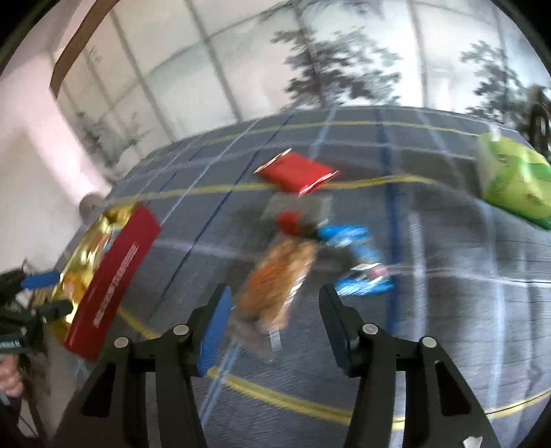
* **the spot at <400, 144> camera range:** 25.8 cm
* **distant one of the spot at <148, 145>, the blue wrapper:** the spot at <148, 145>
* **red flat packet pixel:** <296, 172>
